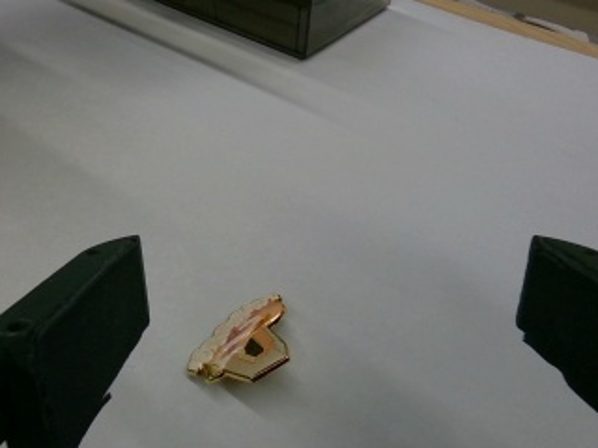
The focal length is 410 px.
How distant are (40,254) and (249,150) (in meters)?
0.10

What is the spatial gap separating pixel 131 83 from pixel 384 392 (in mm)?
217

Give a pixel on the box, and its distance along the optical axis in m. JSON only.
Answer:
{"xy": [292, 19], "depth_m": 0.257}

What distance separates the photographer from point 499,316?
0.15 metres

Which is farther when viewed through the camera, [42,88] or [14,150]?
[42,88]

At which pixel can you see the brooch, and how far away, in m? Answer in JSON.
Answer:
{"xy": [245, 340], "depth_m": 0.130}

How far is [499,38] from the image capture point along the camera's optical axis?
1.077 ft

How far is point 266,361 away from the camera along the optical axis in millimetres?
121

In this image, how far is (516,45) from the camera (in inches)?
12.66

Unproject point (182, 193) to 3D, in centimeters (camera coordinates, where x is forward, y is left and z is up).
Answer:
(18.2, 5.3, 1.4)

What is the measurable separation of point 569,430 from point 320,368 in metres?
0.08

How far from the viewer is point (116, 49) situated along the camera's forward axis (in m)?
0.27

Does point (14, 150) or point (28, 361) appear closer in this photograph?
point (28, 361)

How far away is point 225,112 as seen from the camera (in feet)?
0.74

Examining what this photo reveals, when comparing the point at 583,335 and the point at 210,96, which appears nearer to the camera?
the point at 583,335

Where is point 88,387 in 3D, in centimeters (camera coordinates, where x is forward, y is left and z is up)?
(6.6, 3.5, -2.7)

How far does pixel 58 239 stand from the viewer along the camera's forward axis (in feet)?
0.52

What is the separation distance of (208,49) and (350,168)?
0.473ft

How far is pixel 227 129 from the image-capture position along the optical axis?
0.22m
